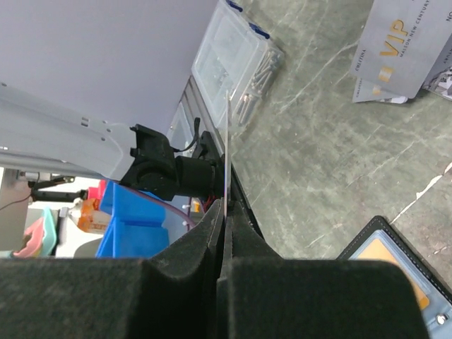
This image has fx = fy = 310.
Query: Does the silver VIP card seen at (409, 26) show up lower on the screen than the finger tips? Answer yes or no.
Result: no
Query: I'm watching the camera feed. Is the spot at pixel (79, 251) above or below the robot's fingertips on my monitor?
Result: below
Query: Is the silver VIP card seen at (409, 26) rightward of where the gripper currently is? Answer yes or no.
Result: yes
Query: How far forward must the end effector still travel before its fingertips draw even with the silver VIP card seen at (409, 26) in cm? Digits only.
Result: 12.5
